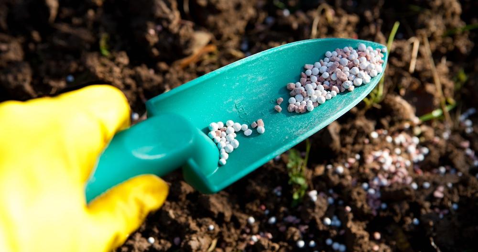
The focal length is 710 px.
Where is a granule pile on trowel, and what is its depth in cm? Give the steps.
Pixel: (333, 77)
Edges: (274, 107), (385, 48)
Size in the image = sqrt((385 - 274)^2 + (107 - 48)^2) = 126 px
True size ≈ 8.4 cm
Depth = focal length * true size / size in the image = 710 * 8.4 / 126 = 47.3 cm
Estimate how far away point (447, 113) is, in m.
0.56
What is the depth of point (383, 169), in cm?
51.9
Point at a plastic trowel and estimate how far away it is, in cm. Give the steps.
Pixel: (224, 103)
Edges: (88, 181), (386, 55)
Size in the image = sqrt((386 - 88)^2 + (181 - 55)^2) = 324 px
True size ≈ 20.8 cm
Depth = focal length * true size / size in the image = 710 * 20.8 / 324 = 45.6 cm
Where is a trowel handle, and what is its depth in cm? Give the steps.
Pixel: (144, 151)
Edges: (86, 185), (195, 127)
Size in the image = sqrt((195 - 86)^2 + (185 - 127)^2) = 123 px
True size ≈ 7.2 cm
Depth = focal length * true size / size in the image = 710 * 7.2 / 123 = 41.6 cm
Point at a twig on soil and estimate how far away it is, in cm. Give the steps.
Pixel: (436, 80)
Edges: (424, 35), (449, 125)
Size in the image = sqrt((449 - 424)^2 + (125 - 35)^2) = 93 px
True size ≈ 7.4 cm
Depth = focal length * true size / size in the image = 710 * 7.4 / 93 = 56.5 cm
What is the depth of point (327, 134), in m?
0.51
